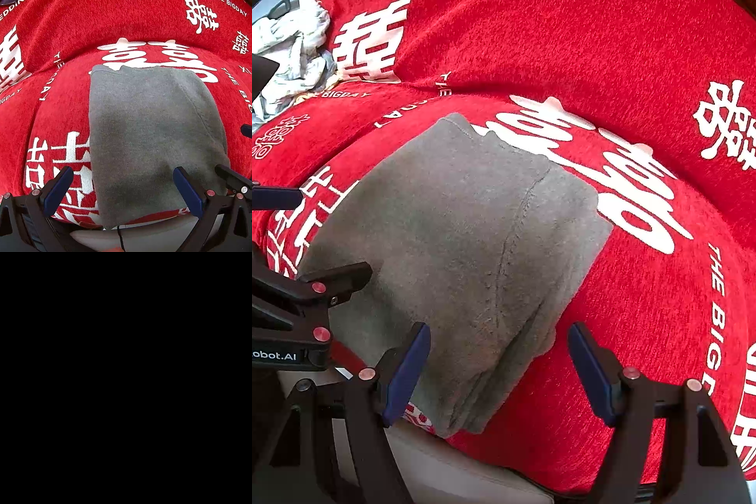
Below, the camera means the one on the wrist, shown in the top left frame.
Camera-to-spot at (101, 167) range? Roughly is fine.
Along the camera's viewing axis, the spot at (101, 167) is 13 cm out.
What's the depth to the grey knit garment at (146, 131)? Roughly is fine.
The camera is separated from the grey knit garment at (146, 131) by 15 cm.
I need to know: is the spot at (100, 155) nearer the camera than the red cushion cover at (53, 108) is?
yep
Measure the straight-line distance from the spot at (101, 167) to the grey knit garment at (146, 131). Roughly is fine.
The distance separating the spot at (101, 167) and the grey knit garment at (146, 131) is roughly 7 cm.
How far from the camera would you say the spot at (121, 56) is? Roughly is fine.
The estimated depth of the spot at (121, 56) from the camera is 33 cm.
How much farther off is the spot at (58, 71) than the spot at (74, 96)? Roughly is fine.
The additional distance from the camera to the spot at (58, 71), beyond the spot at (74, 96), is 11 cm.
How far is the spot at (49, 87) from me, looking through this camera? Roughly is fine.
The depth at the spot at (49, 87) is 32 cm.
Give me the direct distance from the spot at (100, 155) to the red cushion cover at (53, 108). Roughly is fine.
A string stretched from the spot at (100, 155) to the red cushion cover at (53, 108) would measure 20 cm.
